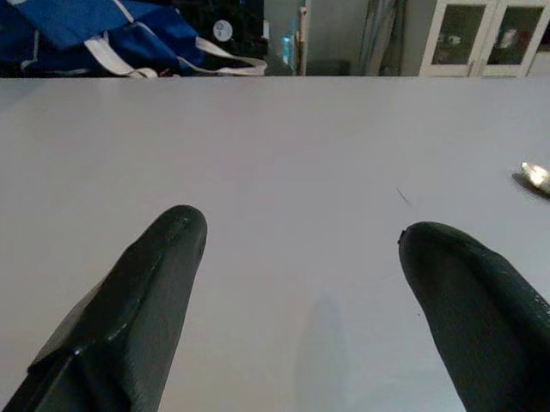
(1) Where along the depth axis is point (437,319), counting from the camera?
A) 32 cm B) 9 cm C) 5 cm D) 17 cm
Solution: B
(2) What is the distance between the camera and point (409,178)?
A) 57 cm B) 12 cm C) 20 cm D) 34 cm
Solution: D
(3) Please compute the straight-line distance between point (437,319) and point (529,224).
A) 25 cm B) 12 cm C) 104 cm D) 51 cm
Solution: A
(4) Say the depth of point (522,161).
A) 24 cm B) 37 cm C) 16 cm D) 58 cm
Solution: B
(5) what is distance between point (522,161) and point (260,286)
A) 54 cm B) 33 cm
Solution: B
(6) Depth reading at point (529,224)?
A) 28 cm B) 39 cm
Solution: A
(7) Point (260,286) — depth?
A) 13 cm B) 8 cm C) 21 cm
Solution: C
